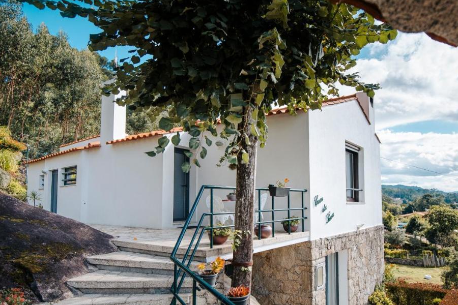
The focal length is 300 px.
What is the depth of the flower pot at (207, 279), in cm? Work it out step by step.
Edges: (199, 274), (216, 280)
Actual size ~ 25.3 cm
Size in the image = sqrt((216 - 199)**2 + (280 - 274)**2) = 18 px
Depth = focal length * actual size / size in the image = 300 * 25.3 / 18 = 421.7 cm
